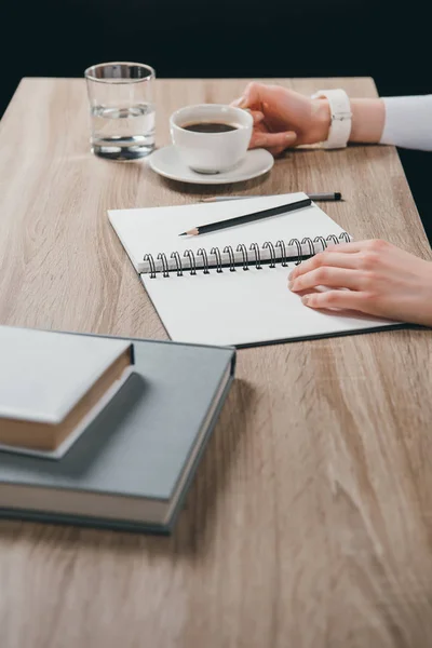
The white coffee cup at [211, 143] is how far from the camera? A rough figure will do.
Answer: approximately 1.4 meters
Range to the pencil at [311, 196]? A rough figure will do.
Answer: approximately 1.4 meters
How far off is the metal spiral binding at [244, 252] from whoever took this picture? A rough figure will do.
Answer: approximately 1.3 meters
